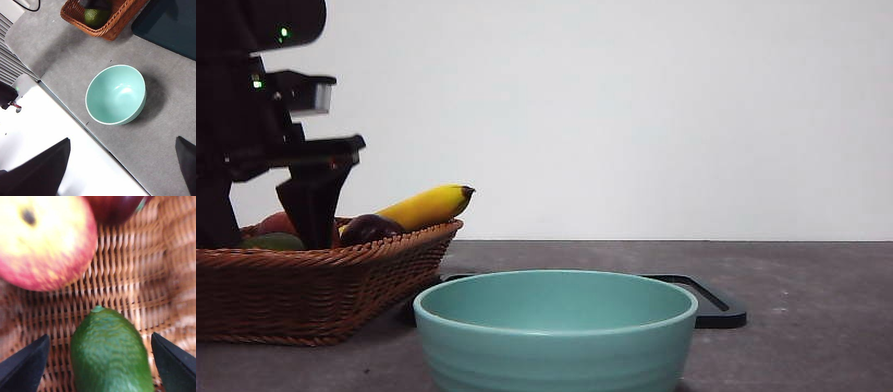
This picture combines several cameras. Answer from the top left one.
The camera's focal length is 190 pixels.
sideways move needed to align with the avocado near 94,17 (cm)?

left by 7.0 centimeters

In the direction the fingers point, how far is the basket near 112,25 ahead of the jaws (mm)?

around 325 millimeters

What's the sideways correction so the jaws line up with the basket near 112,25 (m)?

left by 0.024 meters

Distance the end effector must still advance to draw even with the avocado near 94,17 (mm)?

around 394 millimeters

